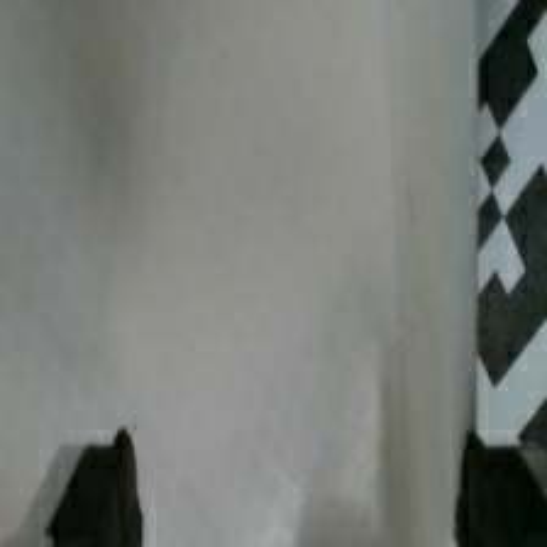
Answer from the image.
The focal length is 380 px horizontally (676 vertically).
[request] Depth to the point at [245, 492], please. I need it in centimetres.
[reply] about 11 centimetres
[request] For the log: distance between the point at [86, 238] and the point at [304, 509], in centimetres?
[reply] about 7 centimetres
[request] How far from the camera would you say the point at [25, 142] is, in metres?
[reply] about 0.09 metres
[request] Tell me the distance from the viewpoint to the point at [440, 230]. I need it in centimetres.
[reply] about 9 centimetres
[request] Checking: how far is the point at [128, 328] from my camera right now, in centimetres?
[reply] about 10 centimetres
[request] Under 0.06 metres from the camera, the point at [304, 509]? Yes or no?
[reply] no
